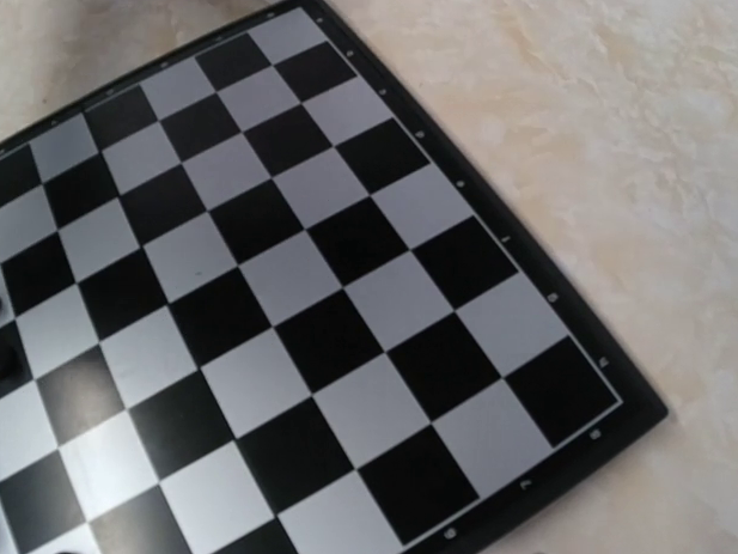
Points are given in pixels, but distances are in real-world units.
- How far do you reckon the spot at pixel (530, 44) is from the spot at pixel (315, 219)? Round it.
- 16 centimeters
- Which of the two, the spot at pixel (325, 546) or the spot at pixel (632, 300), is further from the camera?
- the spot at pixel (632, 300)
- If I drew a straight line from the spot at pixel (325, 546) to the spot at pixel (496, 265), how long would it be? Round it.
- 12 centimeters
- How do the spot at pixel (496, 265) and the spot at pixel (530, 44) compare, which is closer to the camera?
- the spot at pixel (496, 265)
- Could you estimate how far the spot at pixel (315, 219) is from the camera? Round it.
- 25 centimeters
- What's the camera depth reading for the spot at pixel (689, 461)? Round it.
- 22 centimeters
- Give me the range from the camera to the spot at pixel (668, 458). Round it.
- 22 centimeters
